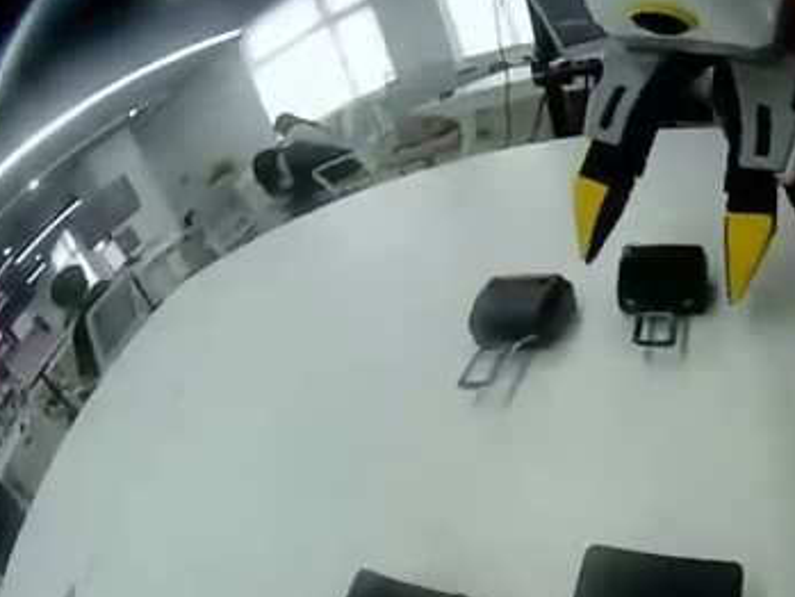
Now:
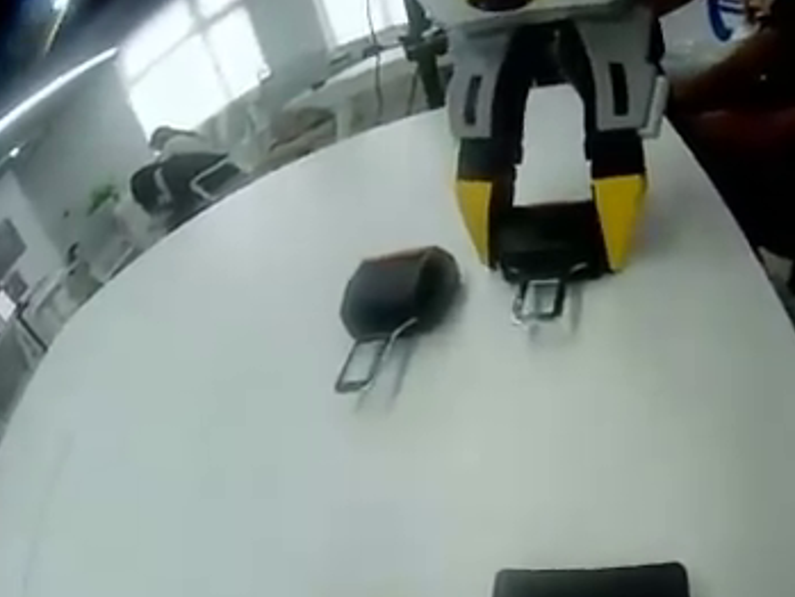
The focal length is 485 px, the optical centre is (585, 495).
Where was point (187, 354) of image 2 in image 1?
[313, 333]
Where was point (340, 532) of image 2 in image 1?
[447, 504]
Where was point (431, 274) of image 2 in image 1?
[552, 297]
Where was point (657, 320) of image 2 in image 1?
[746, 360]
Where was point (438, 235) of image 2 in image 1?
[559, 265]
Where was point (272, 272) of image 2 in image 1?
[400, 272]
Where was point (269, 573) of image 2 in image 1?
[375, 530]
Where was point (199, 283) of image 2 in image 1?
[326, 272]
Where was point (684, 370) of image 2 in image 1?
[764, 406]
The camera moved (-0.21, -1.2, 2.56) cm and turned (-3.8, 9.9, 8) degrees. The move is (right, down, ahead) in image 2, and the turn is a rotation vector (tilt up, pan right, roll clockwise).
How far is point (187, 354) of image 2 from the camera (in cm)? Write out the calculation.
Same point in image 1: (313, 333)
Lens distortion: too large to triangulate
Depth ≈ 23.4 cm
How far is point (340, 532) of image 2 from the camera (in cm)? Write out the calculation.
Same point in image 1: (447, 504)
Lens distortion: too large to triangulate
Depth ≈ 16.2 cm
